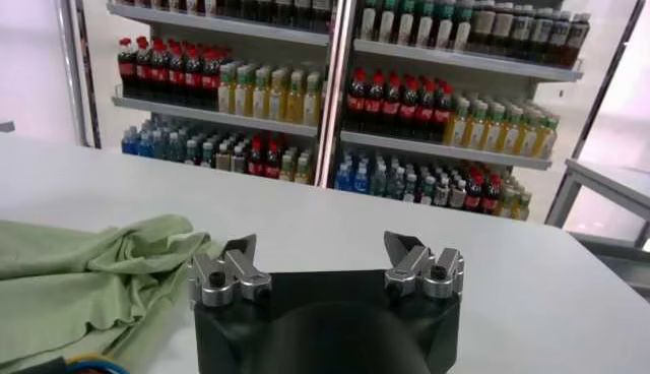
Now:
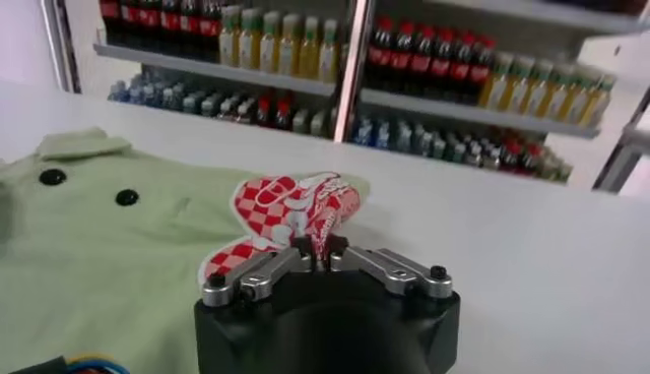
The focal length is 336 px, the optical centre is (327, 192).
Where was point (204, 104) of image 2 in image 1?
[205, 144]
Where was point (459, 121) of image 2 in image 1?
[432, 155]
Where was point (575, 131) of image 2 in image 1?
[530, 164]
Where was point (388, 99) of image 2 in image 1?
[363, 138]
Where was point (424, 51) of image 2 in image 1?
[393, 97]
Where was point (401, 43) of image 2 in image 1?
[373, 91]
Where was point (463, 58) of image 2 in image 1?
[427, 103]
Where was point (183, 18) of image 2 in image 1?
[188, 74]
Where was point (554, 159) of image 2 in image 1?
[516, 187]
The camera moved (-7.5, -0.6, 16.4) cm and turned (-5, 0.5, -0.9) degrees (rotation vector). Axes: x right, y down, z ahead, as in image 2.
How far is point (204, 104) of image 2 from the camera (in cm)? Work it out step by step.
In image 1: (205, 144)
Lens distortion: small
With the camera's turn undone = (205, 144) rotated by (5, -0.5, 0.9) degrees = (201, 111)
Parallax in y = 111 - 104 = 7 px, too small to triangulate
Estimated depth ≈ 129.0 cm
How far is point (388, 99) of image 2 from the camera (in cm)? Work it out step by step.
In image 1: (363, 138)
Lens distortion: small
With the camera's turn undone = (363, 138) rotated by (5, -0.5, 0.9) degrees = (362, 108)
Parallax in x = 362 - 388 = -26 px
Pixels from centre = 362 - 327 = 35 px
Depth = (focal length * move right - pixels from centre * move ahead) / parallax = (336 * (-7.5) - 35 * 16.4) / (-26) = (-2520 - 574) / (-26) = -3094 / (-26) = 119.0 cm
